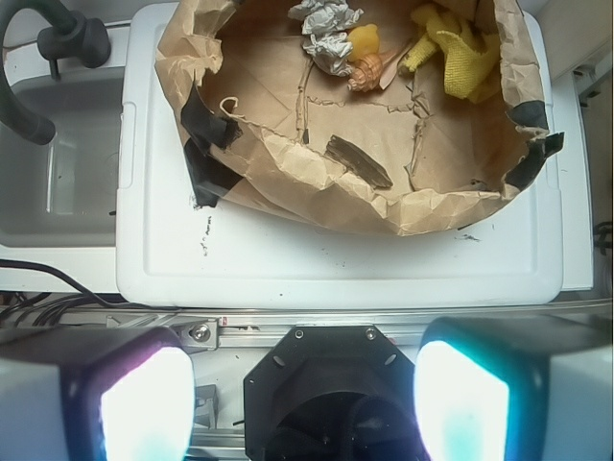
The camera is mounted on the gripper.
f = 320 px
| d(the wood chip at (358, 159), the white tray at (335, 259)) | 91 mm |
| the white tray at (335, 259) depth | 286 mm |
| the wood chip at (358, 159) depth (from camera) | 277 mm |
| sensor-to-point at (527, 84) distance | 179 mm |
